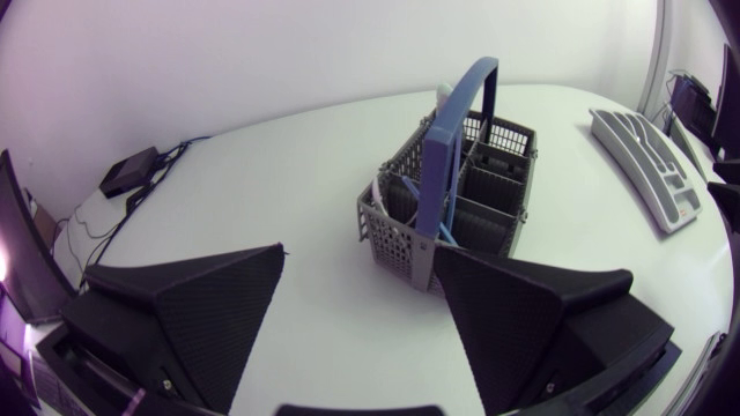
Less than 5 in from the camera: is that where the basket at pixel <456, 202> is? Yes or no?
No.

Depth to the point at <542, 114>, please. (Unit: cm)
51.8 cm.

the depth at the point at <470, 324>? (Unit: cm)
7.6 cm.

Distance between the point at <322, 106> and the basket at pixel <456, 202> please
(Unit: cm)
50.9 cm.

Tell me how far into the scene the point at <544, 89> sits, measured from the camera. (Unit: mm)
616 mm.

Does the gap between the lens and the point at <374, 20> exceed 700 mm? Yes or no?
No.

